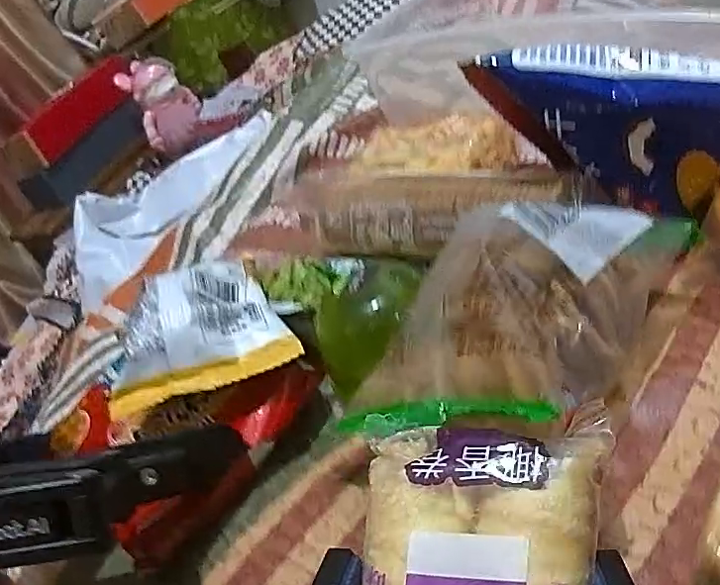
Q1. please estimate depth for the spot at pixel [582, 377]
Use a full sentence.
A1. The spot at pixel [582, 377] lies at roughly 14.5 cm from the camera.

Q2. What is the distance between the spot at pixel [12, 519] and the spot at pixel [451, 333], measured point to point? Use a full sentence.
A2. Measured in 3D, the distance from the spot at pixel [12, 519] to the spot at pixel [451, 333] is 12.1 cm.

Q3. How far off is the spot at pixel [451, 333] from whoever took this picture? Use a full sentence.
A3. The distance from the camera to the spot at pixel [451, 333] is 14.8 cm.

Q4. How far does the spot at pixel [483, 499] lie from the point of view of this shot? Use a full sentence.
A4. The spot at pixel [483, 499] sits 9.9 cm from the camera.

